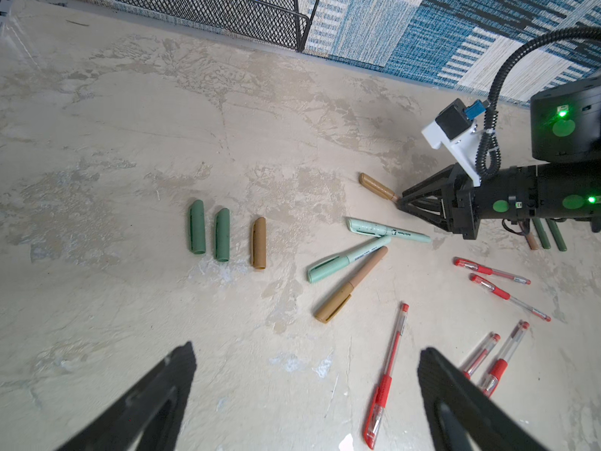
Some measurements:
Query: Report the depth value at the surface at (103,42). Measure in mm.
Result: 341 millimetres
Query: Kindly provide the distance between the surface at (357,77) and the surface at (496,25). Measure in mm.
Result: 301 millimetres
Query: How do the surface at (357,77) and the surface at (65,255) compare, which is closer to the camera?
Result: the surface at (65,255)
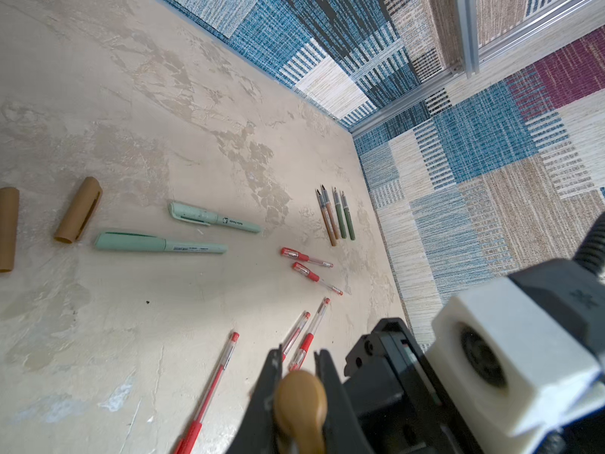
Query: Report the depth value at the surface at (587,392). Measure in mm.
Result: 67 millimetres
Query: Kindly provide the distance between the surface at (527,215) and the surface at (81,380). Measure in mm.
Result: 901 millimetres
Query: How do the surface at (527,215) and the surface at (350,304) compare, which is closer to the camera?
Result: the surface at (350,304)
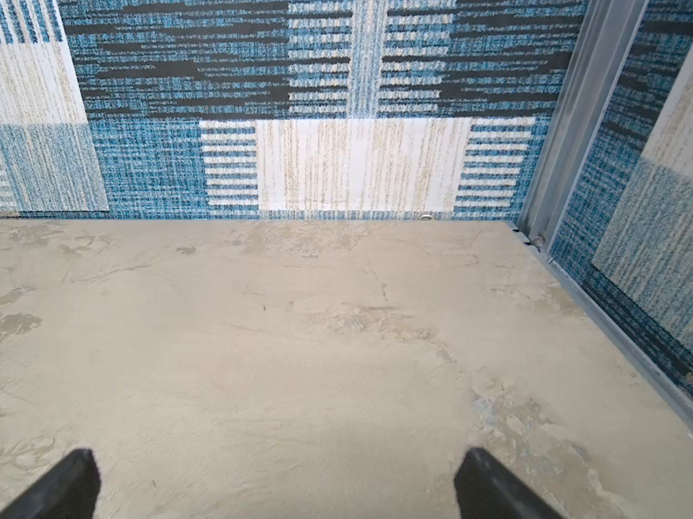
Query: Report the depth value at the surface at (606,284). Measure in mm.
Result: 421 millimetres
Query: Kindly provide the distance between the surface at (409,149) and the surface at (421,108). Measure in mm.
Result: 45 millimetres
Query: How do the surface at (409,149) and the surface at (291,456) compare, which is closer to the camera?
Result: the surface at (291,456)
